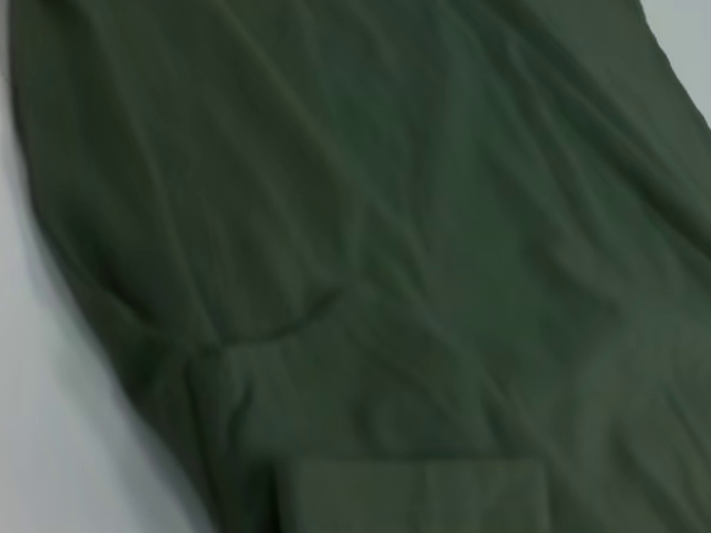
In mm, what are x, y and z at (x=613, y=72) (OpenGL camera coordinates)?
(144, 109, -594)

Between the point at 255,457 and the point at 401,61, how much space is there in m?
0.227

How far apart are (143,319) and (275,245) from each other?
0.062m

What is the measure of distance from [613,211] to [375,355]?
0.229 meters

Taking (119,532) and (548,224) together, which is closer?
(119,532)

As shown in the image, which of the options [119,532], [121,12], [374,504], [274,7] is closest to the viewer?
[119,532]

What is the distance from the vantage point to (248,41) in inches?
12.75

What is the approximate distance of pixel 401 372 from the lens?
27.4cm

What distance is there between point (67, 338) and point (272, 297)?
0.205 ft

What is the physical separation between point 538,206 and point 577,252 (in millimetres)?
23

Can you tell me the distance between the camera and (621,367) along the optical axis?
0.372 m

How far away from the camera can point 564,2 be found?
602mm

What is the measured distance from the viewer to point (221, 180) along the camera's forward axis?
27.3 centimetres

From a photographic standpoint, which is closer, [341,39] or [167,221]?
[167,221]

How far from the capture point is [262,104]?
310 mm

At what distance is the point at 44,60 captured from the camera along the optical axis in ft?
0.808

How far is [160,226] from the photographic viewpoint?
0.766 feet

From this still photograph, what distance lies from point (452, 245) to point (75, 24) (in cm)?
14.3

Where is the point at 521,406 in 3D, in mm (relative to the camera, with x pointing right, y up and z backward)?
(49, -42, -307)

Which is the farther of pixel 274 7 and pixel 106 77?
pixel 274 7

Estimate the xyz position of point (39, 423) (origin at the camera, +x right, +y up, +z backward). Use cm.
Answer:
(-5.9, -2.9, -19.1)

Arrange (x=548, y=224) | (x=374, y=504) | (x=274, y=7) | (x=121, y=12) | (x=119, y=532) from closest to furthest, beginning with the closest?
(x=119, y=532) → (x=374, y=504) → (x=121, y=12) → (x=274, y=7) → (x=548, y=224)

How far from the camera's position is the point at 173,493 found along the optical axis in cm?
20.3
